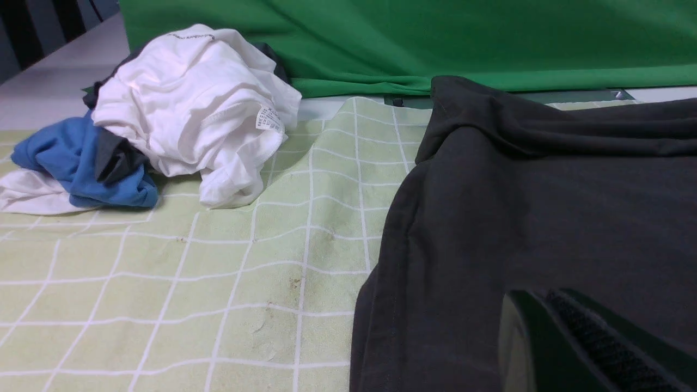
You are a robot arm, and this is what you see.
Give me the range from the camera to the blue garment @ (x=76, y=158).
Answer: ~16.4 inches.
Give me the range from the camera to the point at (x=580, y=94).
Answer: ~24.1 inches.
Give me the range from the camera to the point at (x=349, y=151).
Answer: ~19.5 inches.
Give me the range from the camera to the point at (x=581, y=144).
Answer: ~18.5 inches.
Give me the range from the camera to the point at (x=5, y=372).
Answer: ~11.3 inches.
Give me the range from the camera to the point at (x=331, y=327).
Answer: ~12.2 inches.
